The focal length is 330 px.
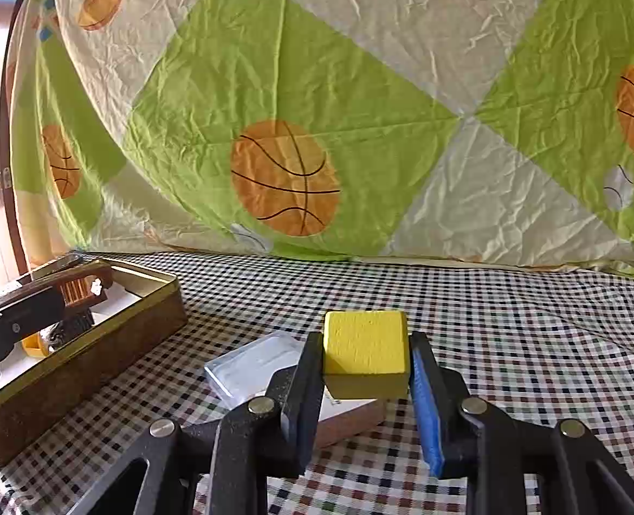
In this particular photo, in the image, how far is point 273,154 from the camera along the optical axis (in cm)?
42.4

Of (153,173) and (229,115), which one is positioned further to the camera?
(153,173)

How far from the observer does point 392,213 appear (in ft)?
1.363

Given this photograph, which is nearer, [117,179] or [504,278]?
[504,278]

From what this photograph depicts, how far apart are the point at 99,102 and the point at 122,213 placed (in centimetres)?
21.1

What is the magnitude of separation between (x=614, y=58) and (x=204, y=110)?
23.45 inches

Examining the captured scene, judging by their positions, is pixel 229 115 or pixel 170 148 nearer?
pixel 229 115

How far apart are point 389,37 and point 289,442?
426mm

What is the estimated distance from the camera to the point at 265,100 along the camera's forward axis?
15.77 inches

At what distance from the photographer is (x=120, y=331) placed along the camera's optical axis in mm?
258

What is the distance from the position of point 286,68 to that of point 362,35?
0.105 meters

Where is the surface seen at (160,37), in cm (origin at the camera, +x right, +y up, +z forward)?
(-25.9, 33.6, 39.5)

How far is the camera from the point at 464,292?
36.9 centimetres

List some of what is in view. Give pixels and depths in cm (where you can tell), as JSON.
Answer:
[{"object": "tray", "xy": [72, 371]}, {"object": "comb", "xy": [78, 287]}, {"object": "yellow cube", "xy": [366, 352], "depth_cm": 10.5}]

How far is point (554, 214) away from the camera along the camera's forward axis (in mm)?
359

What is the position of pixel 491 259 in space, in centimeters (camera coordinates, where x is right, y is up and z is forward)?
(23.4, -0.3, 40.6)

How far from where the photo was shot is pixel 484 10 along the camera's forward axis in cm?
29.6

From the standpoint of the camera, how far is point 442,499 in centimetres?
13.9
